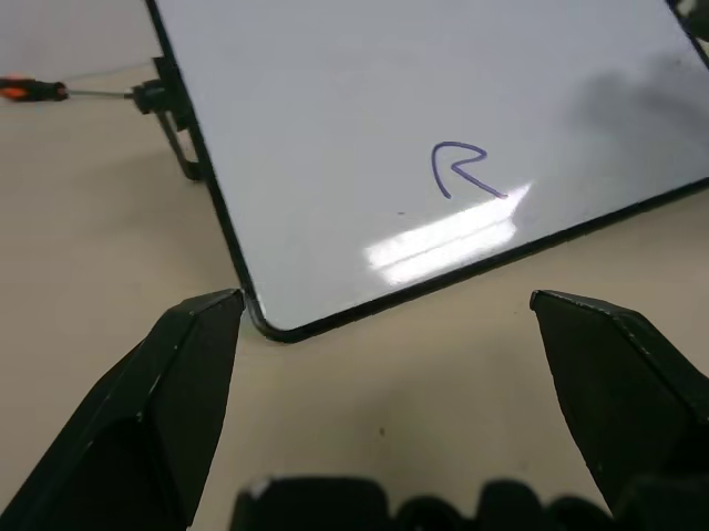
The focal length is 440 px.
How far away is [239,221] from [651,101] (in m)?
0.227

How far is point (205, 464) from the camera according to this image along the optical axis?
0.254 feet

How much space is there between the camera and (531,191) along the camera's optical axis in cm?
20.8

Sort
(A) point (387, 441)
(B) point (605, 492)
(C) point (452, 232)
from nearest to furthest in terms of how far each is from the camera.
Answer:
(B) point (605, 492), (A) point (387, 441), (C) point (452, 232)

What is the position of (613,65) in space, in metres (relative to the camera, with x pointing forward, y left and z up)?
(0.236, -0.142, 0.112)

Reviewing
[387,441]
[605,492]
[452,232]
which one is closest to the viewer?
[605,492]

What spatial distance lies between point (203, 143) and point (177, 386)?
0.148 metres

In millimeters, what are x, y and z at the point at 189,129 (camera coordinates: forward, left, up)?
(190, 71, 61)

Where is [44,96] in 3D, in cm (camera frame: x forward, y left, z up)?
(41.5, 29.6, 16.5)

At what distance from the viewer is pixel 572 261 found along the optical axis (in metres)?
0.212

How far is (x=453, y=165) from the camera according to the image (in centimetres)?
20.5

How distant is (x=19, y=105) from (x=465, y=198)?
447 millimetres

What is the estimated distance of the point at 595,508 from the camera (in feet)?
0.198

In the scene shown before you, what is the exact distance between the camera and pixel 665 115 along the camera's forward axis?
233 mm

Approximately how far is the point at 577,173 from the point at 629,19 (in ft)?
0.365

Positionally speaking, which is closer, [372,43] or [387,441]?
[387,441]

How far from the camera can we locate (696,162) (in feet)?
0.748

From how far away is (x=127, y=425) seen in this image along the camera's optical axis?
59mm

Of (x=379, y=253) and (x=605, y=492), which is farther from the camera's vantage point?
(x=379, y=253)

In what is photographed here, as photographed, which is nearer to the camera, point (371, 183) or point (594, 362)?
point (594, 362)

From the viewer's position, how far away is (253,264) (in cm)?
18.0

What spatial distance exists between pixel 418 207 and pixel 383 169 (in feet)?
0.077

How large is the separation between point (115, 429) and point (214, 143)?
0.156 meters
